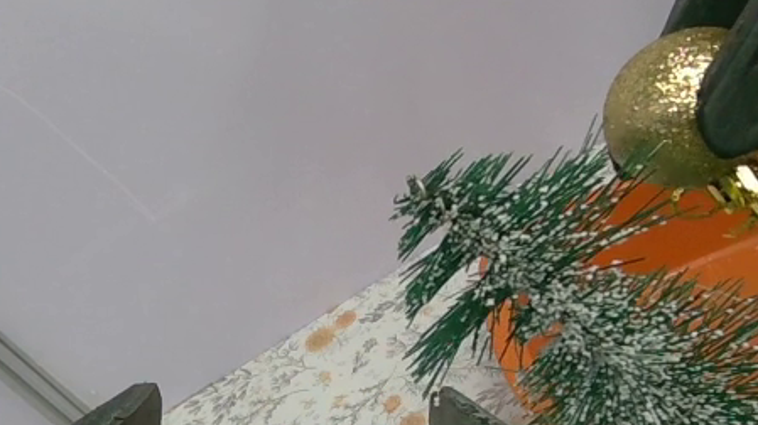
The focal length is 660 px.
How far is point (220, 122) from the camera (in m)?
0.678
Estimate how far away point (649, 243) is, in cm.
59.0
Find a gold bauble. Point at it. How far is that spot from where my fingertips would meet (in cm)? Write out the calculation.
Where the fingertips would meet: at (292, 397), depth: about 14.9 cm
Gold bauble: at (649, 112), depth: about 15.1 cm
Forward = object depth - fingertip depth = 15.1 - 14.9 = 0.2 cm
Right of the fingertips: about 8.2 cm
Down from the fingertips: about -6.5 cm
Distance = sqrt(forward^2 + right^2 + down^2) = sqrt(0.2^2 + 8.2^2 + (-6.5)^2) = 10.5 cm
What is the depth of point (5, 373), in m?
0.738
